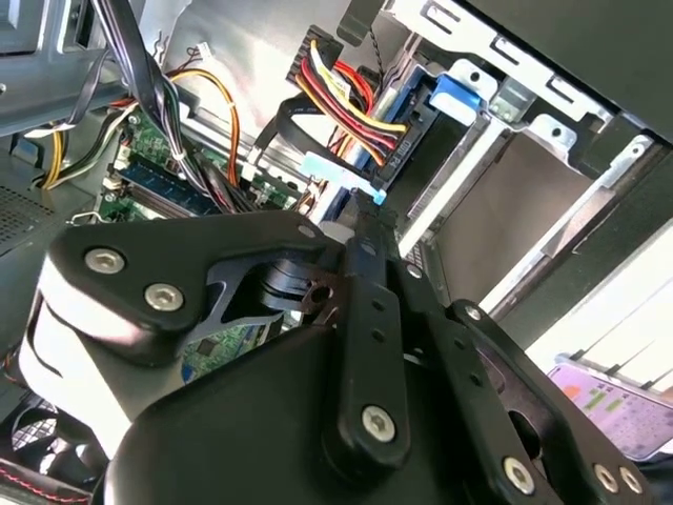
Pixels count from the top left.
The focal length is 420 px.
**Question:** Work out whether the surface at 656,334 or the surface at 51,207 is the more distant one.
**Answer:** the surface at 656,334

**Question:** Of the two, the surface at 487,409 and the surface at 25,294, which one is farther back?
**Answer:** the surface at 25,294

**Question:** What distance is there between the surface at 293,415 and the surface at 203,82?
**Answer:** ~29.0 cm

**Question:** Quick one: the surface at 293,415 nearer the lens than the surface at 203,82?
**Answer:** yep

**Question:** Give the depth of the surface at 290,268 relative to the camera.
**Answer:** ~11.1 cm

